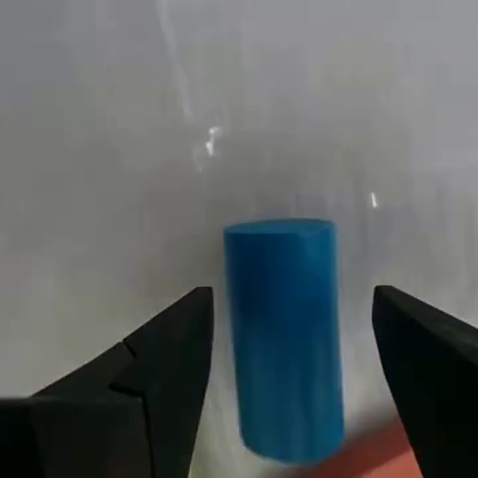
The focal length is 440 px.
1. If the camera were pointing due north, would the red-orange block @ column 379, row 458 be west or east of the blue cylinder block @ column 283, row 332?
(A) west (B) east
(B)
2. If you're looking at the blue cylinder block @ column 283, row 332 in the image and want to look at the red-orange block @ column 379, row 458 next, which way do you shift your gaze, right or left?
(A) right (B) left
(A)
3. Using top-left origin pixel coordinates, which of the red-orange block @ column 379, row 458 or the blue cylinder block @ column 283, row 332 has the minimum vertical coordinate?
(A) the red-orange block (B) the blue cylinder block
(B)
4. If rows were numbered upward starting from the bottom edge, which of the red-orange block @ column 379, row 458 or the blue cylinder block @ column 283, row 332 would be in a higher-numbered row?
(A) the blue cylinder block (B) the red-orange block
(A)
